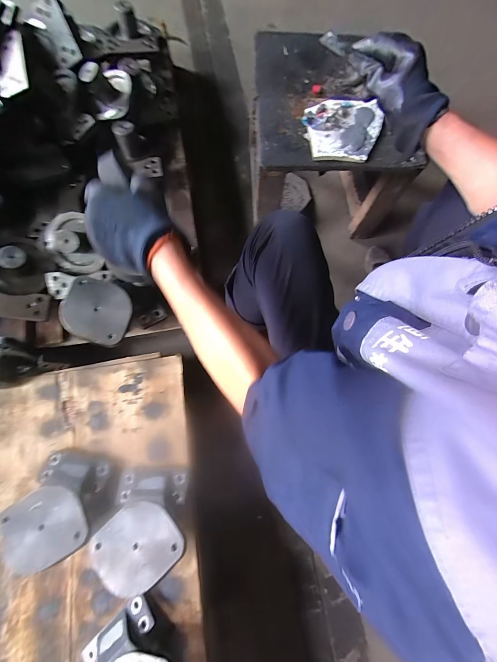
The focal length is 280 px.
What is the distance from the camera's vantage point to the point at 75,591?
0.589 m

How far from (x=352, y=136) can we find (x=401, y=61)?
0.226 m

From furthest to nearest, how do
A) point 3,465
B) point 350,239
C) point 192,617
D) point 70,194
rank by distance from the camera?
point 350,239 > point 70,194 > point 3,465 > point 192,617

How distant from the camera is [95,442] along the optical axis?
0.653 meters

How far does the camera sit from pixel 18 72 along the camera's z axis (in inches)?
25.83

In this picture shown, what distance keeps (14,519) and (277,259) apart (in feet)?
2.268

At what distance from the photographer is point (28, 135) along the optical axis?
0.690 metres

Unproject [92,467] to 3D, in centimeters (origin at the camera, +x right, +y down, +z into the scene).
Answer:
(-34.3, 30.2, 62.6)

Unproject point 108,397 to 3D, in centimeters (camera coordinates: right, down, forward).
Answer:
(-33.5, 16.0, 68.1)

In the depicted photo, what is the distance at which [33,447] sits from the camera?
64.2cm

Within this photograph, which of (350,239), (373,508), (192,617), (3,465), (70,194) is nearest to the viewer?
(373,508)

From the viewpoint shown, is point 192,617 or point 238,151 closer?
point 192,617

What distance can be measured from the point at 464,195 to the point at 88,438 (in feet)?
2.747

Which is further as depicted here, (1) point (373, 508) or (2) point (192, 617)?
(2) point (192, 617)

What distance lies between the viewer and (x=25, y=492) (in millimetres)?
629

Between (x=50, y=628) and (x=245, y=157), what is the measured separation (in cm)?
133.7

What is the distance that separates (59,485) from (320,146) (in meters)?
0.874

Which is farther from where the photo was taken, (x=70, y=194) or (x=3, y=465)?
(x=70, y=194)

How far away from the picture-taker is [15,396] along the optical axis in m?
0.672

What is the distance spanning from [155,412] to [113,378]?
0.138 m

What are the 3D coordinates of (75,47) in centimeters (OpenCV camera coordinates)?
(-45.1, -73.6, 73.8)

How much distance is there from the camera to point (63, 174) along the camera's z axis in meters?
0.718

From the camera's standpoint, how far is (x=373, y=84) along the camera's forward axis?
1.271ft
